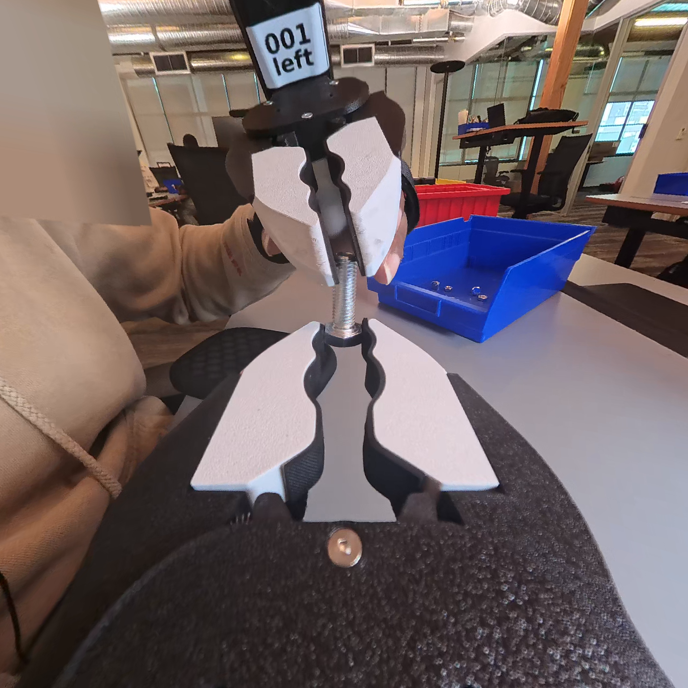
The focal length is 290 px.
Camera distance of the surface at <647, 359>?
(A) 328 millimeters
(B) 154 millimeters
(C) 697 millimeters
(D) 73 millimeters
(A) 328 millimeters
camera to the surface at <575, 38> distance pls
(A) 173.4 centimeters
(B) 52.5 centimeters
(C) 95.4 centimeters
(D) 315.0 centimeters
(D) 315.0 centimeters
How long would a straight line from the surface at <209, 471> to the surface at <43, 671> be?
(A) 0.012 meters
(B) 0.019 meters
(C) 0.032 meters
(C) 0.032 meters
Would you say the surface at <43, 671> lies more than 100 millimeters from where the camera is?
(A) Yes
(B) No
(B) No
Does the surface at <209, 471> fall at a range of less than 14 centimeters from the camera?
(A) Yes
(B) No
(A) Yes
